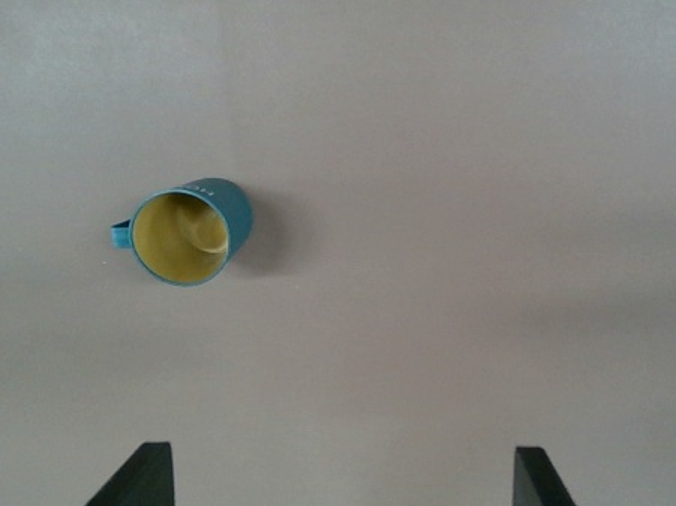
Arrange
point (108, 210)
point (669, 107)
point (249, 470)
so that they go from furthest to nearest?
point (249, 470) > point (108, 210) > point (669, 107)

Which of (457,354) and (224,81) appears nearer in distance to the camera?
(224,81)

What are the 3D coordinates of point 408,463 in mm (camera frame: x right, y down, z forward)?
(77, 229, 627)

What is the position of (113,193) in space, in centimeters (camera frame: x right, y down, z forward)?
(-21.6, -5.7, 57.8)

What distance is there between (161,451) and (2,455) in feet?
2.082

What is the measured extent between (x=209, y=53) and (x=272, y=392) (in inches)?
13.50

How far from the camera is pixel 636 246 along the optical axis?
54.5 centimetres

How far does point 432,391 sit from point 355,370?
0.083m

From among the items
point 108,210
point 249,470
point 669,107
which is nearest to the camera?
point 669,107

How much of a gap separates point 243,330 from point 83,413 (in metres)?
0.203

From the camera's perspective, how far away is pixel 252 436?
2.079 ft

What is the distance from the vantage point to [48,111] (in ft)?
1.845

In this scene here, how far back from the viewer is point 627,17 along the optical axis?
0.493m

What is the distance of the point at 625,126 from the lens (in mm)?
517

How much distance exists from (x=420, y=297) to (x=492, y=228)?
99mm

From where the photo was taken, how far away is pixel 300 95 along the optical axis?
0.538m

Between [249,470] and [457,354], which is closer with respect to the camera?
[457,354]

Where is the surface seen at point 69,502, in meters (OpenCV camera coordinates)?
(-0.299, 0.279, 0.674)

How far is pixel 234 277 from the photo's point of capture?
23.24 inches

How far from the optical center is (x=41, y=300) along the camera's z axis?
2.012ft

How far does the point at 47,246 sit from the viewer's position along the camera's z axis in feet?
1.962

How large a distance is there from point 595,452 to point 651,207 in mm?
272
